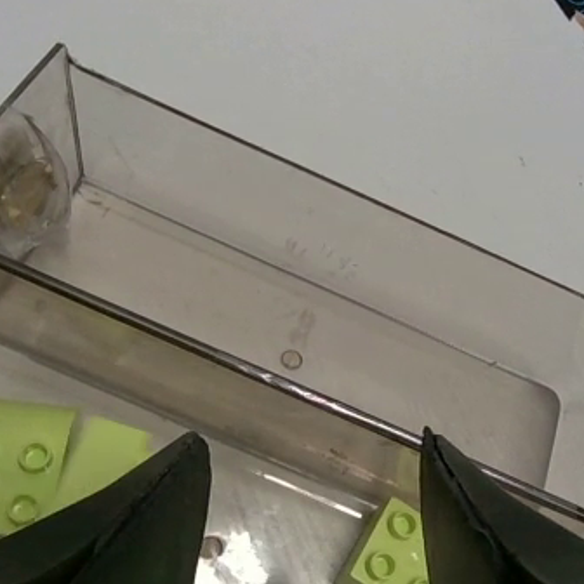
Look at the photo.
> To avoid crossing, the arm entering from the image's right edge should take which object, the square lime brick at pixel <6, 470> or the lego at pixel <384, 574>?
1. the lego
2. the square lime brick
1. the lego
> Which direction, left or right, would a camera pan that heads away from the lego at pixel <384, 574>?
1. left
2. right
1. left
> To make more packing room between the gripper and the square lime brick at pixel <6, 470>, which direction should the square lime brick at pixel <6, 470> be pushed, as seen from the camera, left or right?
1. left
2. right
1. left
